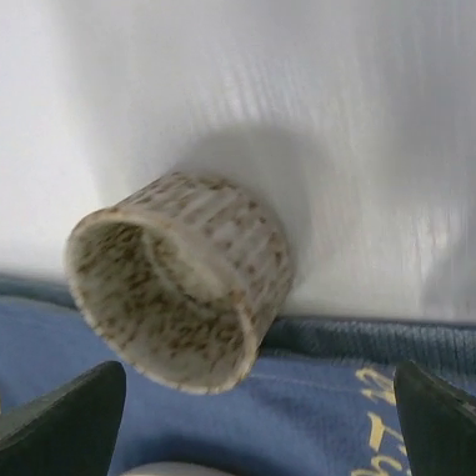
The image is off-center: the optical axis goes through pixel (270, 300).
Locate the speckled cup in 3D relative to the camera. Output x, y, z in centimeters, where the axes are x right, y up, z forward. (-3.5, 1.2, 19.0)
